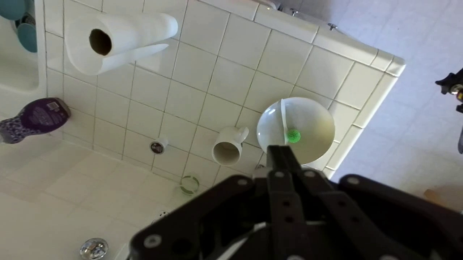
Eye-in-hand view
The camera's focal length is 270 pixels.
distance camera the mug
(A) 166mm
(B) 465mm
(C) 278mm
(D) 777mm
D
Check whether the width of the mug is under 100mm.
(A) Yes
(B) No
A
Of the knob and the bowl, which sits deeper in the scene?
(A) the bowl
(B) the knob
A
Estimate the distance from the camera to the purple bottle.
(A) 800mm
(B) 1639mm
A
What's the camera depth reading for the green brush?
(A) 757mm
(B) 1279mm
A
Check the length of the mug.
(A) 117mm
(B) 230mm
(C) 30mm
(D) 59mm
A
